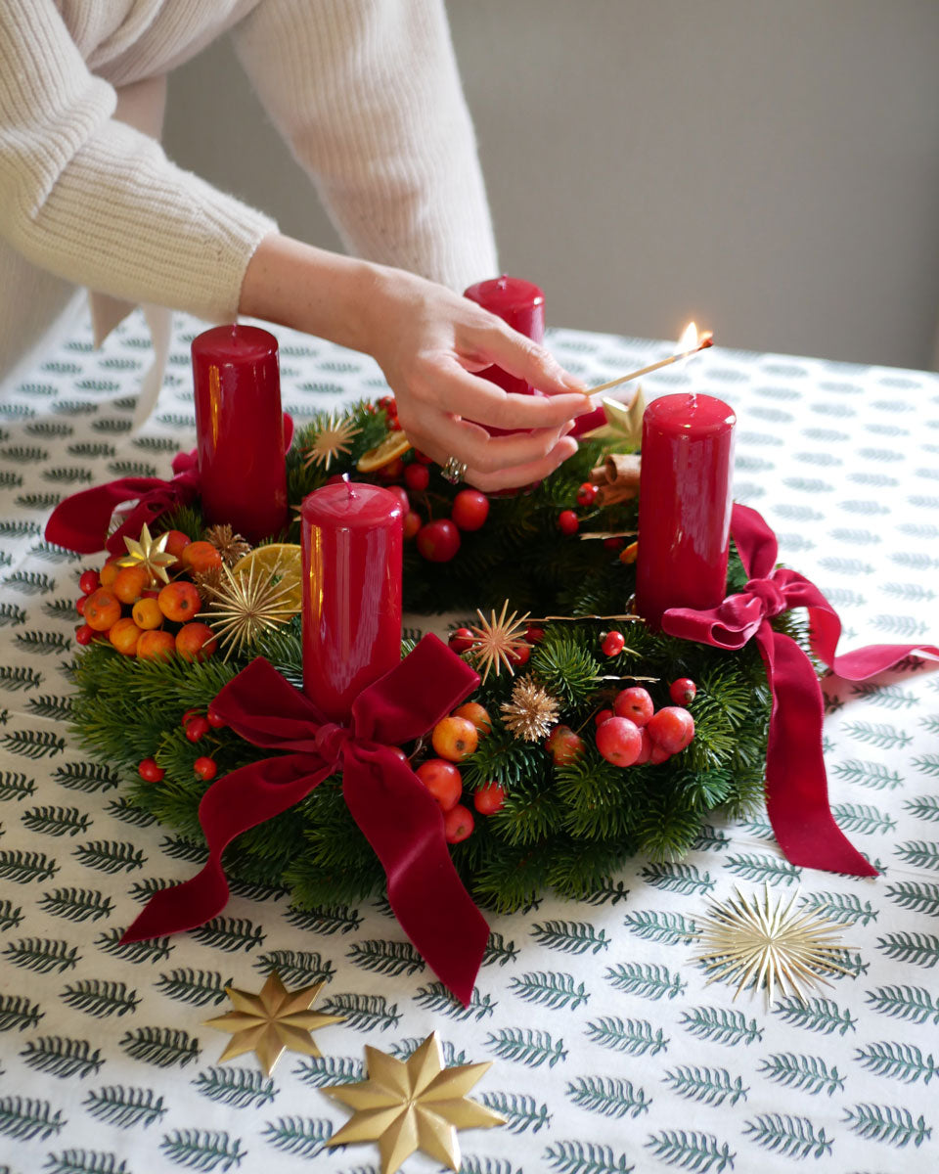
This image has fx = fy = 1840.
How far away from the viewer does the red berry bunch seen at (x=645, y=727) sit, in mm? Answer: Looks like 978 millimetres.
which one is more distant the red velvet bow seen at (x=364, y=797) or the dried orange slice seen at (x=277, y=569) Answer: It's the dried orange slice.
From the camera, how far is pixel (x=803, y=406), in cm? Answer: Roughly 142.1 centimetres.
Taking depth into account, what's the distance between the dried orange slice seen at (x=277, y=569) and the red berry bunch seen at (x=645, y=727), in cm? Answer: Looks like 24.7 centimetres.
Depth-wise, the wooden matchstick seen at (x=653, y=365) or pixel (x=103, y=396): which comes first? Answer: The nearer one is the wooden matchstick seen at (x=653, y=365).
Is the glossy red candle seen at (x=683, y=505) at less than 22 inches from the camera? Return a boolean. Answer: False
